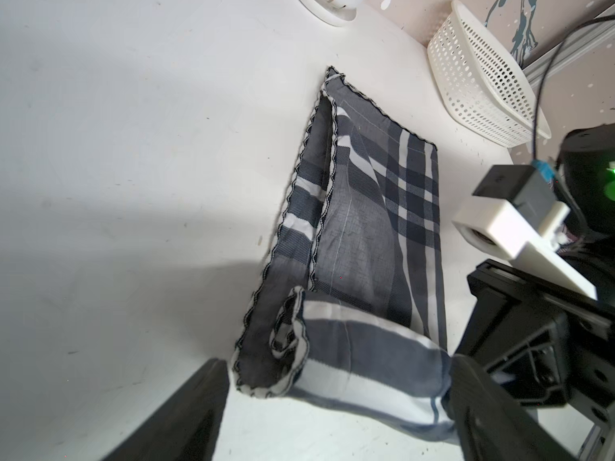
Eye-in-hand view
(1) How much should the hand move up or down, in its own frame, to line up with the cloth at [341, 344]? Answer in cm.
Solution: Down: 3.5 cm.
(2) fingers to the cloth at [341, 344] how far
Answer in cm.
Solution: Roughly 5.2 cm.
